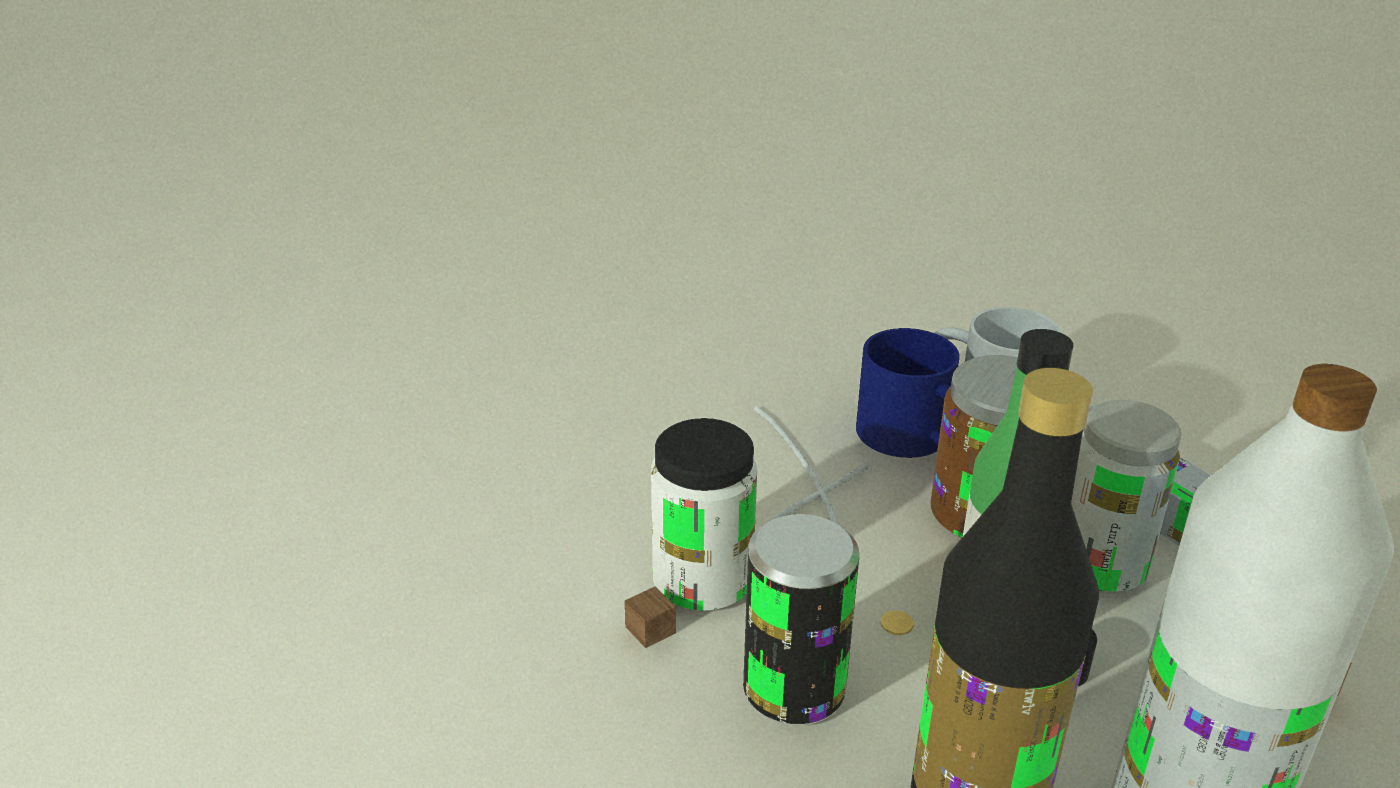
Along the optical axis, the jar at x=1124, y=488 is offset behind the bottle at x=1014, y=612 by 24 centimeters.
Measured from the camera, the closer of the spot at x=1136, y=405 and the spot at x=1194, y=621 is the spot at x=1194, y=621.
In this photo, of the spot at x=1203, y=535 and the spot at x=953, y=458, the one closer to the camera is the spot at x=1203, y=535.
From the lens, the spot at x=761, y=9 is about 208 centimeters away.
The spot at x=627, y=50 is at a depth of 190 centimeters.
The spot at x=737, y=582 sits 86 centimeters from the camera.
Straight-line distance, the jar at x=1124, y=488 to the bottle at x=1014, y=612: 28 centimeters.
